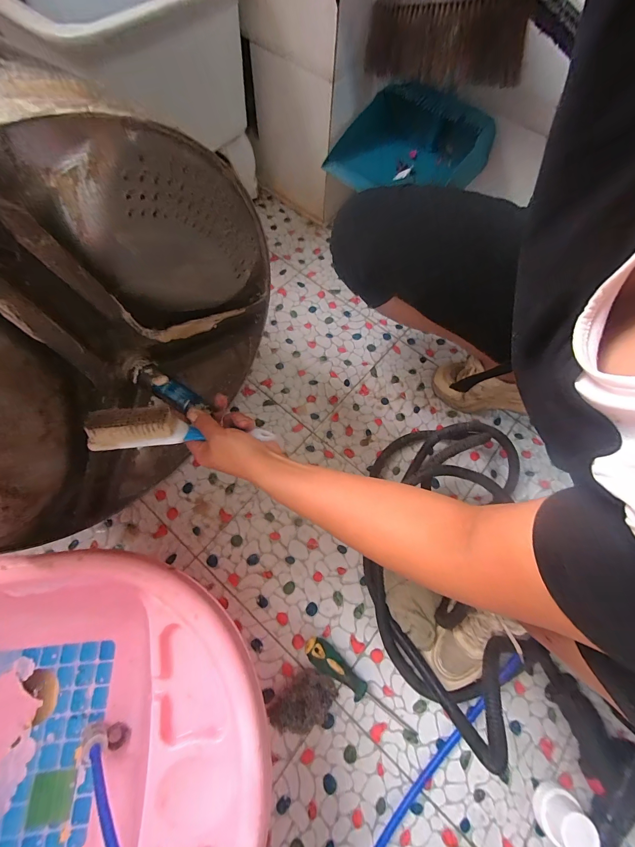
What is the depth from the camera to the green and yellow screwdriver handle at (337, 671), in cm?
46.1
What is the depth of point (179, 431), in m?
0.333
